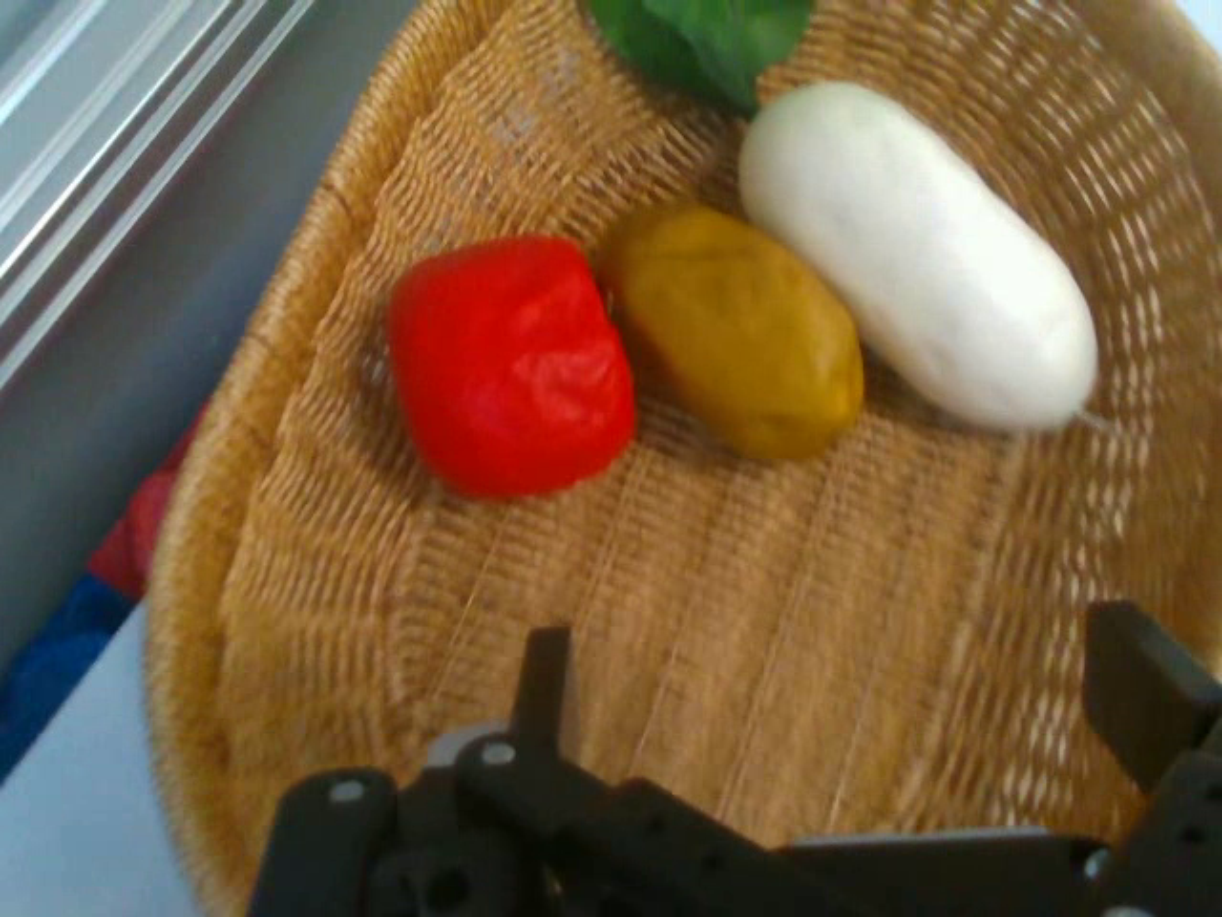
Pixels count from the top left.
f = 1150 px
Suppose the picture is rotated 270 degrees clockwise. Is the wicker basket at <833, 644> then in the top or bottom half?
Top.
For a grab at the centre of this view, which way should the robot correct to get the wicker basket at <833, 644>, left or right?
Right.
